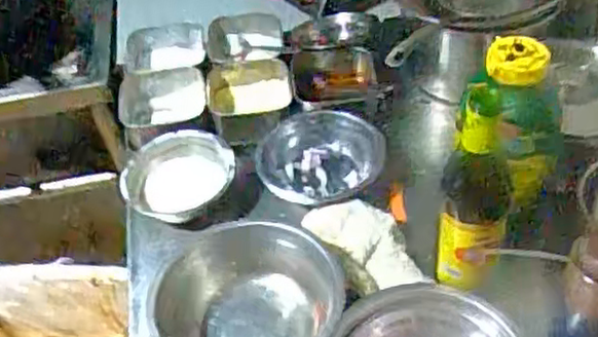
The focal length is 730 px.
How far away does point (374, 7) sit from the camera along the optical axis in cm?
107.7

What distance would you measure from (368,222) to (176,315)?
224 mm

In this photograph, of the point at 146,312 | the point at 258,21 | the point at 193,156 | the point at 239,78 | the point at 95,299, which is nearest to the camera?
the point at 146,312

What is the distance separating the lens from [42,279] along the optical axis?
168.0 cm

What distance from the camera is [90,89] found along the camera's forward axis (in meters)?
1.14

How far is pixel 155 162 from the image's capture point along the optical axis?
918 mm

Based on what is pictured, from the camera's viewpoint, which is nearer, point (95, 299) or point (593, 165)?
point (593, 165)

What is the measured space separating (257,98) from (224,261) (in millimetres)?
318

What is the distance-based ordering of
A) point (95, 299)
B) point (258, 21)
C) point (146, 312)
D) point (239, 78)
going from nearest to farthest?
point (146, 312) → point (239, 78) → point (258, 21) → point (95, 299)

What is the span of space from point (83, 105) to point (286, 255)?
559 mm

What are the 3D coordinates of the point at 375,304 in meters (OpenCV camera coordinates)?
(0.073, 0.130, 0.695)

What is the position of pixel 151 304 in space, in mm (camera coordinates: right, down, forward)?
(-148, 137, 736)

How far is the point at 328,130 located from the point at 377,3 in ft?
0.91

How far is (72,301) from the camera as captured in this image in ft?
5.56

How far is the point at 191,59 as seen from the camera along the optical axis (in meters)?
1.09

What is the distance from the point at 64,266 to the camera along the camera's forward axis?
5.445 ft

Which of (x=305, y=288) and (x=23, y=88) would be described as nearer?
(x=305, y=288)

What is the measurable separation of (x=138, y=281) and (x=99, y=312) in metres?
0.90

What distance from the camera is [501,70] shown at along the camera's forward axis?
2.109 feet

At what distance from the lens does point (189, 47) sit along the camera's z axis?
43.30 inches

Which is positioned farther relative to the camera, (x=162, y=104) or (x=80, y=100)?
(x=80, y=100)

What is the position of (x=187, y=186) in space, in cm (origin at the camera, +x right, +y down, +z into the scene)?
(-13.9, 2.2, 91.0)

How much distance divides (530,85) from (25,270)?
4.493 ft
